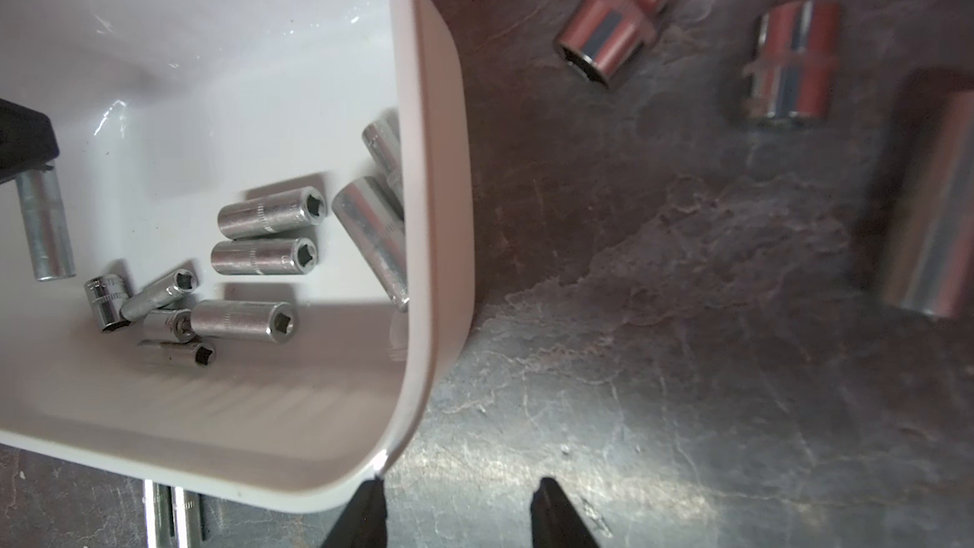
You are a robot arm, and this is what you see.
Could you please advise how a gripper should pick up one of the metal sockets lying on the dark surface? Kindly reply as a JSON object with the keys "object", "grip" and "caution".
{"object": "metal socket on the dark surface", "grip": "Close the fingers on opposite sides of its cylindrical body, across its length.", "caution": "The smooth, rounded metal may roll or slip, so approach slowly and hold it firmly."}
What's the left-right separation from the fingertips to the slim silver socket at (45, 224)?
Left: 0.158 m.
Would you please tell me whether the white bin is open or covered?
The white bin is open, with no lid on it.
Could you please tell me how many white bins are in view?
There is one white bin in view.
